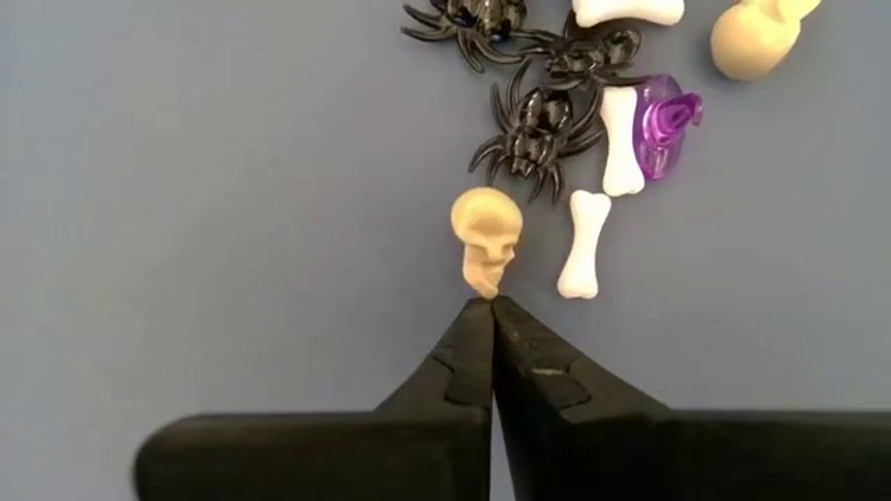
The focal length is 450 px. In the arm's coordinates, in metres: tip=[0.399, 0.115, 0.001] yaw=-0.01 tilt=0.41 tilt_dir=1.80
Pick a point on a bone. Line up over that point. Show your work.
Bone: pixel (589, 203)
Going straight down, the gripper lands at: (488, 329)
Gap right in the picture ≈ 0.024 m
Gap up in the picture ≈ 0.029 m
Picture right, in the arm's axes = (cos(yaw), sin(yaw)) = (cos(-0.01), sin(-0.01)) = (1.000, -0.010)
Picture up, in the arm's axes = (-sin(yaw), cos(yaw)) = (0.010, 1.000)
Move = gap right × picture right + gap up × picture up = 0.024 × (1.000, -0.010) + 0.029 × (0.010, 1.000) = (0.024, 0.029) m
Target = tip + move = (0.399, 0.115) + (0.024, 0.029) = (0.423, 0.144) m
Distance to move = √(0.024² + 0.029²) = 0.038 m
Lined up before moving (within 0.02 m)? 0.038 ≥ 0.02, so no
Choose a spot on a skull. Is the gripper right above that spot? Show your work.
Skull: pixel (487, 216)
Going straight down, the gripper lands at: (488, 329)
Gap right in the picture ≈ 0.000 m
Gap up in the picture ≈ 0.026 m
Picture right, in the arm's axes = (cos(yaw), sin(yaw)) = (cos(-0.01), sin(-0.01)) = (1.000, -0.010)
Picture up, in the arm's axes = (-sin(yaw), cos(yaw)) = (0.010, 1.000)
Move = gap right × picture right + gap up × picture up = 0.000 × (1.000, -0.010) + 0.026 × (0.010, 1.000) = (0.000, 0.026) m
Target = tip + move = (0.399, 0.115) + (0.000, 0.026) = (0.399, 0.141) m
Distance to move = √(0.000² + 0.026²) = 0.026 m
Lined up (within 0.02 m)? 0.026 ≥ 0.02, so no
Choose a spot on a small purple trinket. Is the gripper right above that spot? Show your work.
Small purple trinket: pixel (670, 109)
Going straight down, the gripper lands at: (488, 329)
Gap right in the picture ≈ 0.040 m
Gap up in the picture ≈ 0.050 m
Picture right, in the arm's axes = (cos(yaw), sin(yaw)) = (cos(-0.01), sin(-0.01)) = (1.000, -0.010)
Picture up, in the arm's axes = (-sin(yaw), cos(yaw)) = (0.010, 1.000)
Move = gap right × picture right + gap up × picture up = 0.040 × (1.000, -0.010) + 0.050 × (0.010, 1.000) = (0.041, 0.050) m
Target = tip + move = (0.399, 0.115) + (0.041, 0.050) = (0.440, 0.165) m
Distance to move = √(0.041² + 0.050²) = 0.065 m
Lined up (within 0.02 m)? 0.065 ≥ 0.02, so no
